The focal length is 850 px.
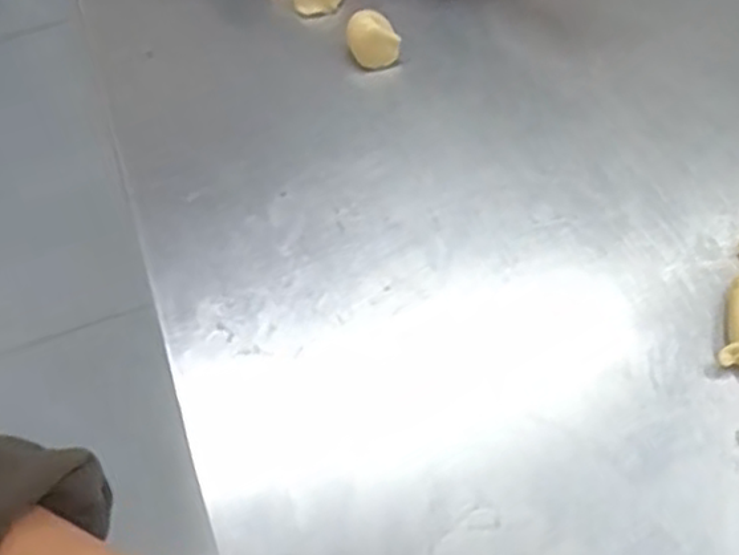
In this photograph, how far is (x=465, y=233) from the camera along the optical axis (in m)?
0.483

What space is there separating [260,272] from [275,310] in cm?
2.6

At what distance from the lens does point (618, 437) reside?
41.0 centimetres

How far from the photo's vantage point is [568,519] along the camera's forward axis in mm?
394

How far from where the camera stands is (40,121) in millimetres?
1746

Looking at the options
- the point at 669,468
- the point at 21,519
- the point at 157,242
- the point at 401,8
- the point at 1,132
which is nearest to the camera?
the point at 21,519

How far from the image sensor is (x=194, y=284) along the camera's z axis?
47.6 cm

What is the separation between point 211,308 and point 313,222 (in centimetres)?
7.8

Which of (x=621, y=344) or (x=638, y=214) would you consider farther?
(x=638, y=214)

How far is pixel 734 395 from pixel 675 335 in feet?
0.131

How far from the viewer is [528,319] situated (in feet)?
1.468

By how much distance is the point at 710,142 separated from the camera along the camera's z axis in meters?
0.506

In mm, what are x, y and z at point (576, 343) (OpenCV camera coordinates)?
(107, 34, 440)

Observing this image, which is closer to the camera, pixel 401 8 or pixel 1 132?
pixel 401 8

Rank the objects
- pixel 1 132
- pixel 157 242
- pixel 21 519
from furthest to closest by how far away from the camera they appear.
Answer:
pixel 1 132, pixel 157 242, pixel 21 519

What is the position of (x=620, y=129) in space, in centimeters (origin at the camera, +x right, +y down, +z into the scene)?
(15.3, -9.0, 51.6)

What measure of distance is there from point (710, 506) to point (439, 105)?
11.16 inches

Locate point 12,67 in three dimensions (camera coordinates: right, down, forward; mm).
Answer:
(-720, -424, 1711)

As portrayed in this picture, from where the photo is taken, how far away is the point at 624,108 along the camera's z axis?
20.66 inches

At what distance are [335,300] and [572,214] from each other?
14.4 cm

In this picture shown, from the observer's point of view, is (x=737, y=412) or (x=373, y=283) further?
(x=373, y=283)

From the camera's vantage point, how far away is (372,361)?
445mm

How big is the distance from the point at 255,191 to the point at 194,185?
1.61 inches
